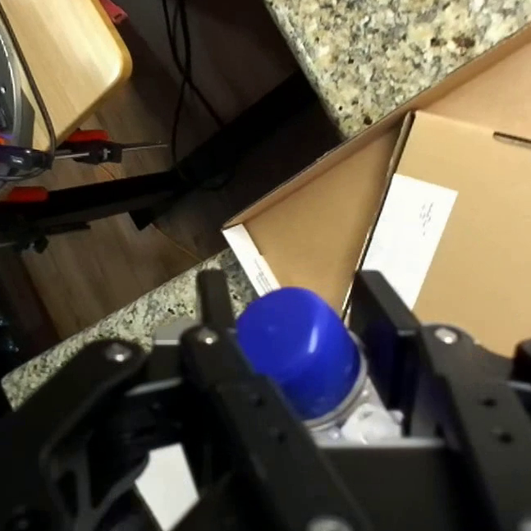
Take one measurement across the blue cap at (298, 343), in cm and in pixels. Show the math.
Actual size ≈ 3.6 cm
Edges: (256, 300), (347, 394)
Size in pixels = √((347 - 256)² + (394 - 300)²) = 131 px
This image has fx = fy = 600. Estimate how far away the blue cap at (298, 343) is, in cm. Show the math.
Depth = focal length · actual size / size in pixels = 600 · 3.6 / 131 = 16.5 cm
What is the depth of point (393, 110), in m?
0.50
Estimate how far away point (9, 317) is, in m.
2.06
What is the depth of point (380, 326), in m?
0.15
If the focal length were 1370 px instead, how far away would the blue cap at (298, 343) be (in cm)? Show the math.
Depth = focal length · actual size / size in pixels = 1370 · 3.6 / 131 = 37.6 cm
